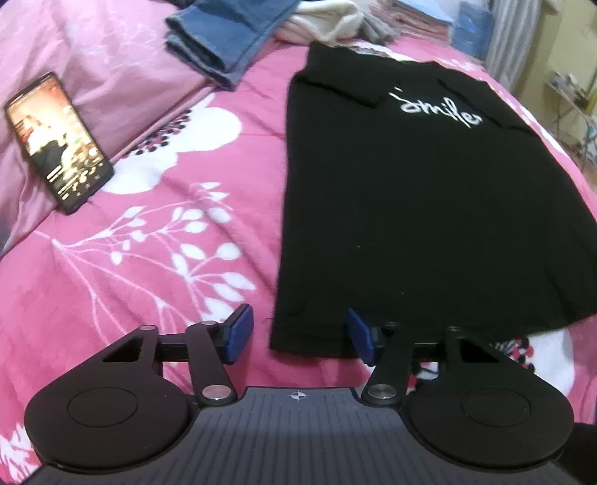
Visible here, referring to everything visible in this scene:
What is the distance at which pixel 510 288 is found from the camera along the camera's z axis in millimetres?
185

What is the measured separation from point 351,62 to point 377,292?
421mm

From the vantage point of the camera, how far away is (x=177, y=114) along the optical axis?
0.303 metres

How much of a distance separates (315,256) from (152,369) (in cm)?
13.9

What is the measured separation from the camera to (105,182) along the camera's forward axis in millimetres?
242

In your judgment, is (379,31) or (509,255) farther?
(379,31)

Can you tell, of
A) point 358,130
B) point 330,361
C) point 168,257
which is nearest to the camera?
point 330,361

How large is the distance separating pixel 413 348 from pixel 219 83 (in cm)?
38.7

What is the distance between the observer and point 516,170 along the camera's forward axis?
28.2cm

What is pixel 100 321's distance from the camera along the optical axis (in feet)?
0.516

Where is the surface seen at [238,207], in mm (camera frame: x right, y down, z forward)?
(-48, -31, 219)

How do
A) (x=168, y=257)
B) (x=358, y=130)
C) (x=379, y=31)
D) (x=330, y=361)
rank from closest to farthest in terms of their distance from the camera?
1. (x=330, y=361)
2. (x=168, y=257)
3. (x=358, y=130)
4. (x=379, y=31)

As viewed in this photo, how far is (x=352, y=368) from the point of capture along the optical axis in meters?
0.156

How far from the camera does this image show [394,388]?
61 mm

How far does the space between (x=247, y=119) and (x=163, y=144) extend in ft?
0.328

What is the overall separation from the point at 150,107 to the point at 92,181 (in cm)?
11.1

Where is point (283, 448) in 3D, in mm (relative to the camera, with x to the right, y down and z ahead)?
(-3, 39, 44)

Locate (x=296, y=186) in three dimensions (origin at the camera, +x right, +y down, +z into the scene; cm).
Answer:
(-0.2, -4.9, 22.7)

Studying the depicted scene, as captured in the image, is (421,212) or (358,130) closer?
(421,212)

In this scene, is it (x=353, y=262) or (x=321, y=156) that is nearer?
(x=353, y=262)

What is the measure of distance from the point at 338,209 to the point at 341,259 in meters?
0.044

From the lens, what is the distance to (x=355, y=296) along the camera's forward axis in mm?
177

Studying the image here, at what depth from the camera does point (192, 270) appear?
7.33 inches
